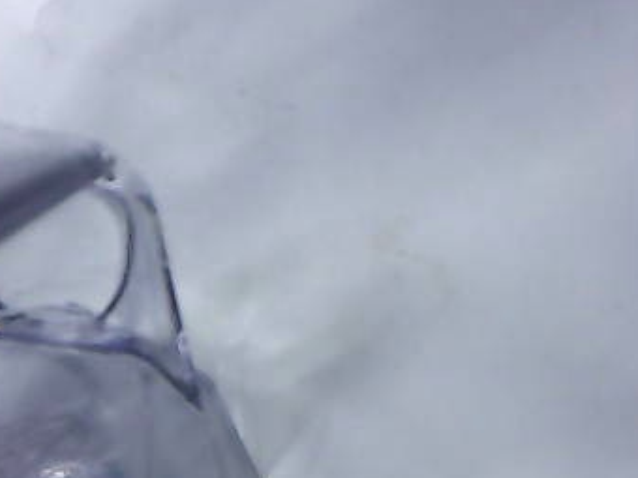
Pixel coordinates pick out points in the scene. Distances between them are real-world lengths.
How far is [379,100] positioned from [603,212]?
3.9 cm

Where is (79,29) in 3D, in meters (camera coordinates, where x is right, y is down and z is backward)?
(-0.040, -0.035, -0.144)

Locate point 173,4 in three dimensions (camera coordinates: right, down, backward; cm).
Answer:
(-2.4, -3.8, -14.2)

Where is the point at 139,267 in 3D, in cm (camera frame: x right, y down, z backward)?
(-3.0, 0.5, -14.3)

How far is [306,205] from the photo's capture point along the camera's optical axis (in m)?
0.140

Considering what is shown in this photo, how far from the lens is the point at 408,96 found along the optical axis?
0.448 feet

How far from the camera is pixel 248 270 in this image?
14.3 centimetres

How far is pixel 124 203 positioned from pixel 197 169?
0.045 ft

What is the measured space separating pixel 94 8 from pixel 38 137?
2.4cm

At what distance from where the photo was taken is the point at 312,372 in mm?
142

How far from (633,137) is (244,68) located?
6.3 cm

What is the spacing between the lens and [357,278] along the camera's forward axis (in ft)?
0.458

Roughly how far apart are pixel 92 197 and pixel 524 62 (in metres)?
0.074

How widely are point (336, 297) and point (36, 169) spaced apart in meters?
0.055

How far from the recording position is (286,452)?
5.65 inches

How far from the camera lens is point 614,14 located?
0.429 feet

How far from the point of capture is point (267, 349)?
143mm

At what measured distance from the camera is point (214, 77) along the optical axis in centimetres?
14.1
